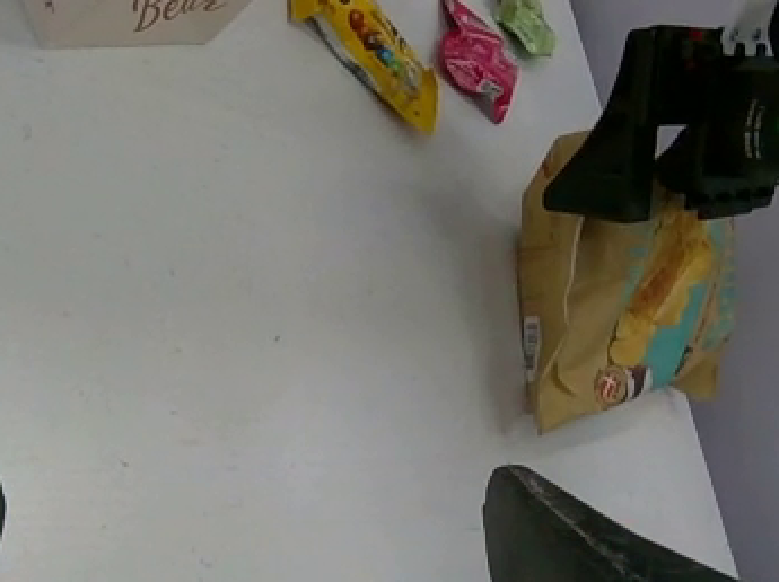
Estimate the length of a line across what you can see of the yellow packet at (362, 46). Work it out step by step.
Actual size ≈ 3.8 cm
Edge pixels: (346, 64), (388, 19)
Size in the image = sqrt((388 - 346)^2 + (64 - 19)^2) = 62 px
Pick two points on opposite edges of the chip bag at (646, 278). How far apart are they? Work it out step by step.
Actual size ≈ 15.1 cm
Edge pixels: (519, 283), (731, 276)
Size in the image = sqrt((731 - 519)^2 + (283 - 276)^2) = 212 px
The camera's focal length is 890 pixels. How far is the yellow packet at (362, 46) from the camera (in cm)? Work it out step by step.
Distance from the camera = focal length * actual size / size in the image = 890 * 3.8 / 62 = 54.5 cm
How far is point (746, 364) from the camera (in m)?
0.785
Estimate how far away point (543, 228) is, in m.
0.594
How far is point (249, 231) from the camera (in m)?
0.465
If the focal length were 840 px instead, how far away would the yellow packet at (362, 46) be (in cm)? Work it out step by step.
Distance from the camera = focal length * actual size / size in the image = 840 * 3.8 / 62 = 51.5 cm
